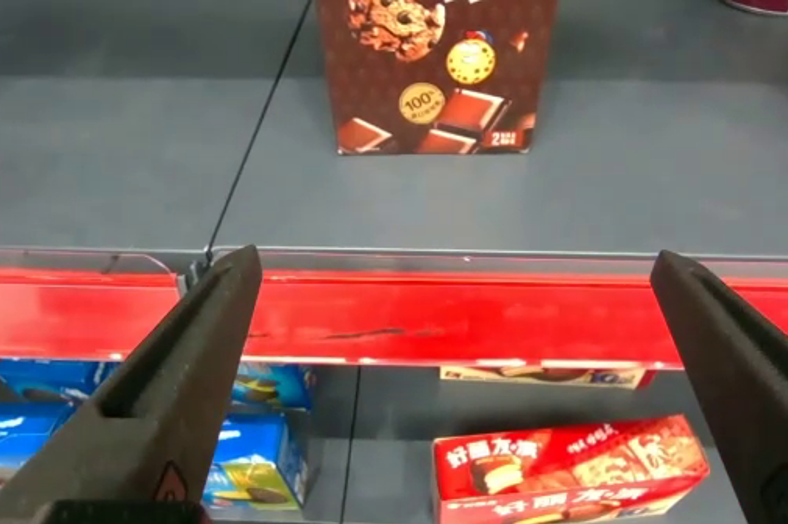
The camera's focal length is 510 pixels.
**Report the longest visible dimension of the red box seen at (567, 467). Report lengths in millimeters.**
250

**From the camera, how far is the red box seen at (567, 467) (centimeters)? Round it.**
47

